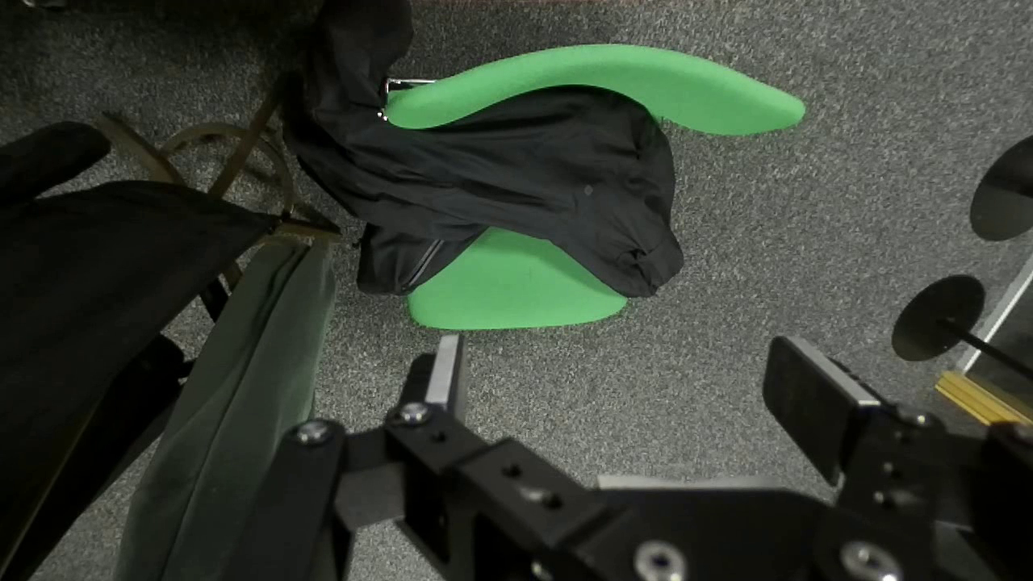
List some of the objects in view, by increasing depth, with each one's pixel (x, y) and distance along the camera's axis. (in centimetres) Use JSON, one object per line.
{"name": "black jacket", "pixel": [587, 171], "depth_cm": 87.0}
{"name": "green chair", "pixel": [505, 279], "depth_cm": 98.6}
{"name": "black round base", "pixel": [1001, 207], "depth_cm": 176.9}
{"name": "black round base", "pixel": [923, 331], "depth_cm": 197.3}

